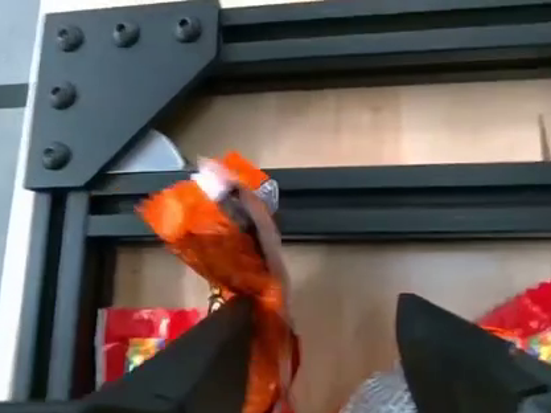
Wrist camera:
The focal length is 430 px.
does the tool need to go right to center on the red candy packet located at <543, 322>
yes
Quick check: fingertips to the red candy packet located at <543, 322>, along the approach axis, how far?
0.010 m
